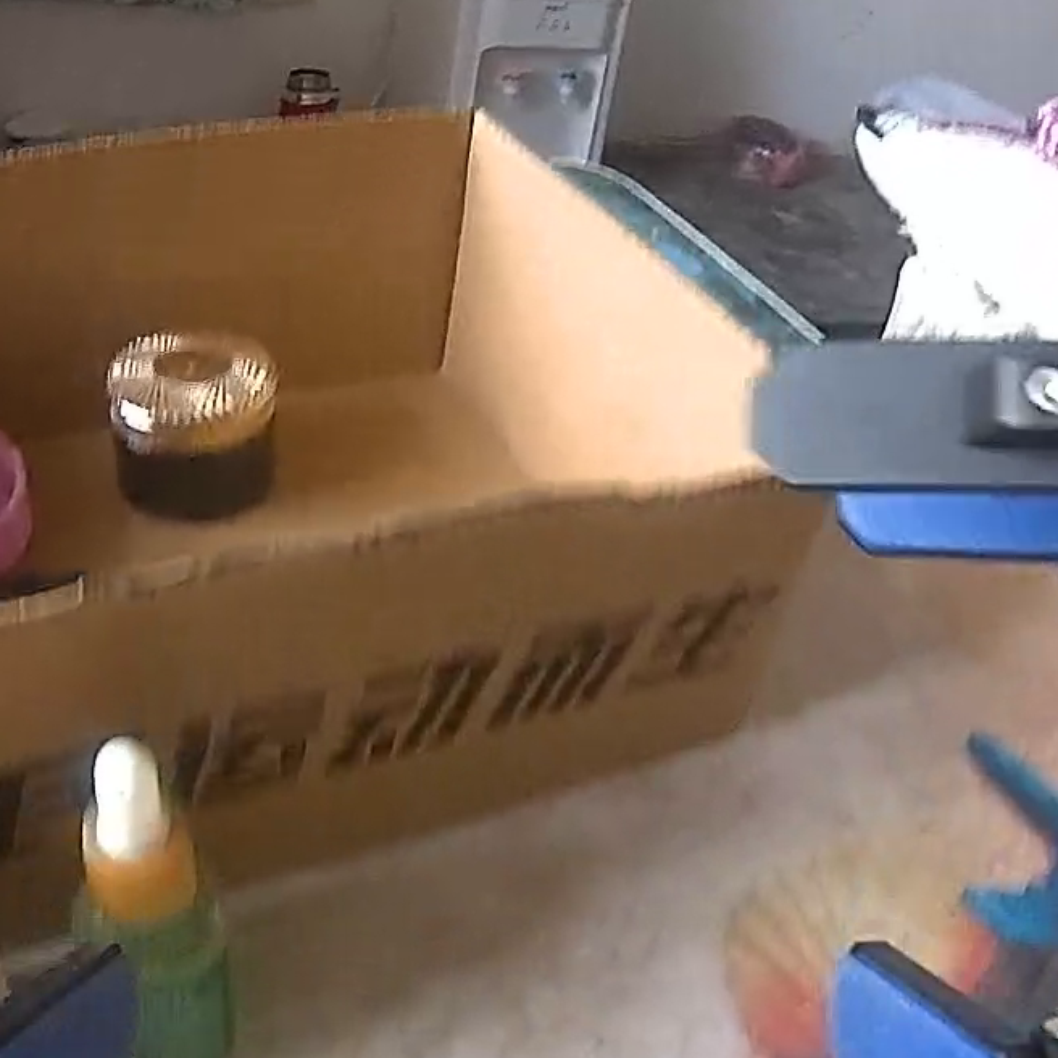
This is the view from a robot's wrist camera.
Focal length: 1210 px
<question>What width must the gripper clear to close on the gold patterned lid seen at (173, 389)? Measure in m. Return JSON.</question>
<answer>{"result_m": 0.056}</answer>
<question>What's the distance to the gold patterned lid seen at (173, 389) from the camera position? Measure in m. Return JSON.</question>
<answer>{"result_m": 0.378}</answer>
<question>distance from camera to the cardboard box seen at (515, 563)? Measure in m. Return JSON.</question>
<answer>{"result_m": 0.257}</answer>
